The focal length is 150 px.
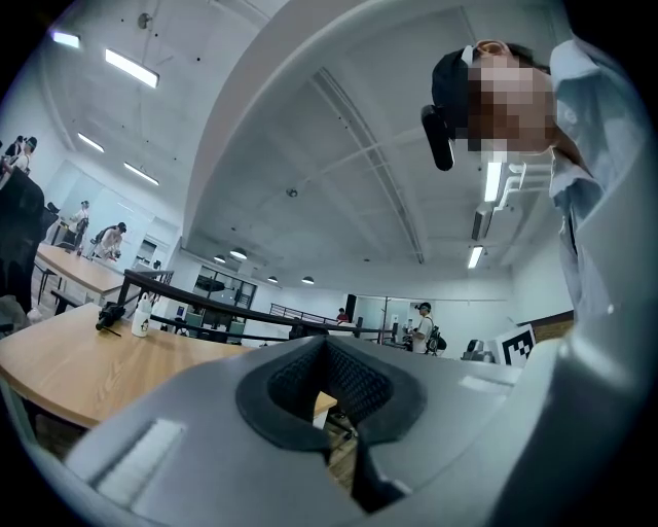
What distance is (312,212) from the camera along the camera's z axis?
3.954 m

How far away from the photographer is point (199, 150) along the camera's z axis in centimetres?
101.2

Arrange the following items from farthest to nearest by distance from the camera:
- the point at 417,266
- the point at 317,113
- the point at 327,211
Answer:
the point at 417,266 > the point at 327,211 > the point at 317,113

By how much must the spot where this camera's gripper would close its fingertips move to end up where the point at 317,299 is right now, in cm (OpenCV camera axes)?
(-32.3, 165.7, 630.7)

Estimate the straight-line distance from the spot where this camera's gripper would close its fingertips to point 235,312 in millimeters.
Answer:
1322

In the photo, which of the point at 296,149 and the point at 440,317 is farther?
the point at 440,317

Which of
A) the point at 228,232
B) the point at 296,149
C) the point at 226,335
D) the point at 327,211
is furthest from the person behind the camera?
the point at 228,232

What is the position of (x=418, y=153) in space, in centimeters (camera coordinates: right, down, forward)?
(143.5, -159.4, 188.5)

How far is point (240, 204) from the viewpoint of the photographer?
4.106m

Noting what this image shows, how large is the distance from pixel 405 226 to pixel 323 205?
2052 mm

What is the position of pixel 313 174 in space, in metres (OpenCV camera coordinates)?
(-0.227, -1.660, 2.842)

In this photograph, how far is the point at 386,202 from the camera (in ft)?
10.250

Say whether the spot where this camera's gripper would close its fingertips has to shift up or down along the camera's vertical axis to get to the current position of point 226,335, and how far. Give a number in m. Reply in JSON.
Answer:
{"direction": "down", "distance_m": 0.577}

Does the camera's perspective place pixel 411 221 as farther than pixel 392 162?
Yes

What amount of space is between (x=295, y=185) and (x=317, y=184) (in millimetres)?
506

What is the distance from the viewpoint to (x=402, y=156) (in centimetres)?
202.8

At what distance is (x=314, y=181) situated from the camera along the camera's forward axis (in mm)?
3008

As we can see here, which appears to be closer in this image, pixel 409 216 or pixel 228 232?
pixel 409 216

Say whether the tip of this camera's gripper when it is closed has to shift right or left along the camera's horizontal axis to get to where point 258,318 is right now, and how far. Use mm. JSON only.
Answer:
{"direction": "left", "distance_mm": 608}

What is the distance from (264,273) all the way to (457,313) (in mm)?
7644

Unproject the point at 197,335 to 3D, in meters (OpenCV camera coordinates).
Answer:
(-5.763, 3.491, 5.485)

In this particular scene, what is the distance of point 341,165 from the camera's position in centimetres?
255.7

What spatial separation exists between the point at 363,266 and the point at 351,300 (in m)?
1.432

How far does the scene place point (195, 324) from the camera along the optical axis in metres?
5.657

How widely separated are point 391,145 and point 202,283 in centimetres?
765.5

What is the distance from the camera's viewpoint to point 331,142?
2179 millimetres

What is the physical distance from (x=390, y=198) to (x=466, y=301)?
13.280 ft
